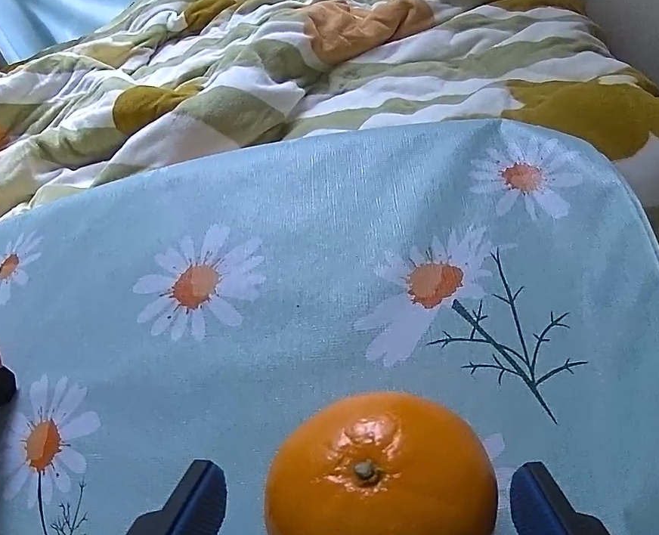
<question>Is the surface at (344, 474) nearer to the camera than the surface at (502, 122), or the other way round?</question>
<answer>The surface at (344, 474).</answer>
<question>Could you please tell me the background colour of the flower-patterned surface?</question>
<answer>Light blue</answer>
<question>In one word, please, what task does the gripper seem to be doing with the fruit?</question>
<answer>Grasping</answer>
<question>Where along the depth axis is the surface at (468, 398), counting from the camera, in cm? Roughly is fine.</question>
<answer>Roughly 14cm.</answer>
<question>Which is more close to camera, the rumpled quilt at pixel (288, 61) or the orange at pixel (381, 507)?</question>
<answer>The orange.</answer>
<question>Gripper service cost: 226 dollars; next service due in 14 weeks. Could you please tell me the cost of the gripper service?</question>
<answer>226 dollars</answer>
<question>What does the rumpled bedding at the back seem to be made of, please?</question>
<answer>It seems to be made of soft fabric.</answer>
